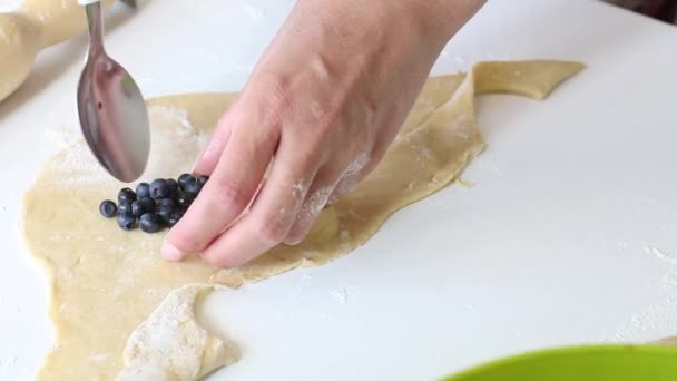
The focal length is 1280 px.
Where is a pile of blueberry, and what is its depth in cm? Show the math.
Position in the image: (154, 203)
Edges: (104, 216), (208, 178)
Span in the image = √((208 − 104)² + (216 − 178)²) = 111 px
True span ≈ 5.2 cm
Depth = focal length × true span / span in the image = 1280 × 5.2 / 111 = 60.0 cm
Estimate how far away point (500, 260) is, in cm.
59.0
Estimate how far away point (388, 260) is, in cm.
59.3
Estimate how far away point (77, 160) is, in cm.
63.6
